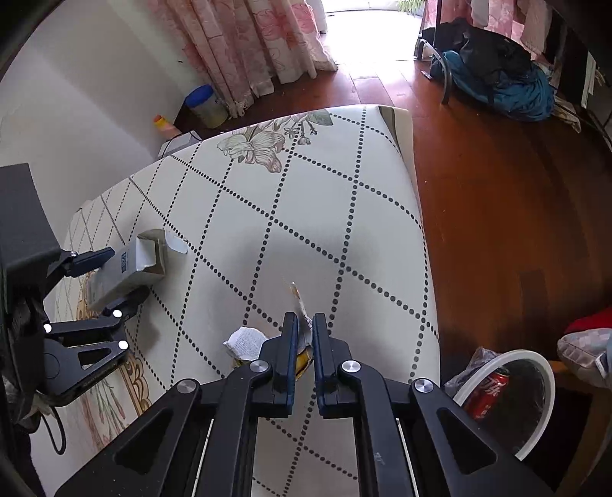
What depth would a depth sensor at the camera report for the spot at pixel <259, 146>?
Answer: 195 mm
What depth would a depth sensor at the camera report for the spot at pixel <113, 225>?
Answer: 227 mm
What depth would a depth sensor at the camera report for the spot at pixel <137, 361>?
Answer: 168 mm
What depth would a depth sensor at the camera report for the spot at pixel <223, 205>?
Answer: 185 mm
What depth would a depth sensor at the camera report for the spot at pixel <233, 268>?
Answer: 167 mm
What depth would a depth sensor at the camera report for the spot at pixel <419, 363>?
Answer: 122 mm
